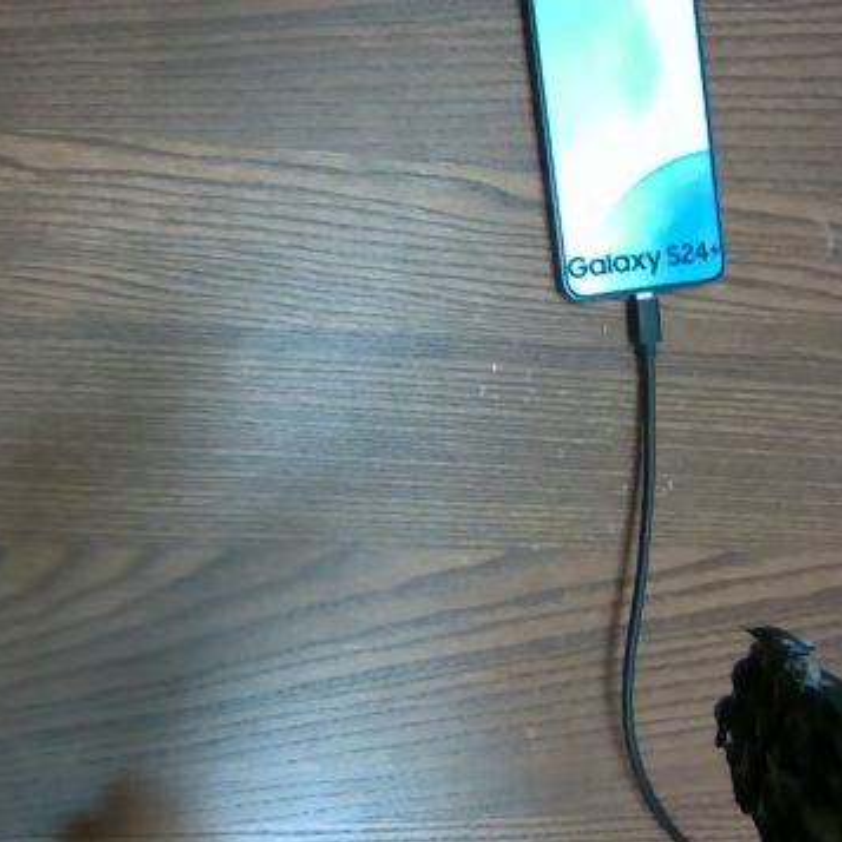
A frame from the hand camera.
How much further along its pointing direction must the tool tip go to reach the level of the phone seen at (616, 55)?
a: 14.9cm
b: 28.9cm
b
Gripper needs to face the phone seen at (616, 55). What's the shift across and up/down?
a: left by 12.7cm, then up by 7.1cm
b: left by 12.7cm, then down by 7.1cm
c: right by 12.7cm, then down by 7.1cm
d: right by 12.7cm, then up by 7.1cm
d
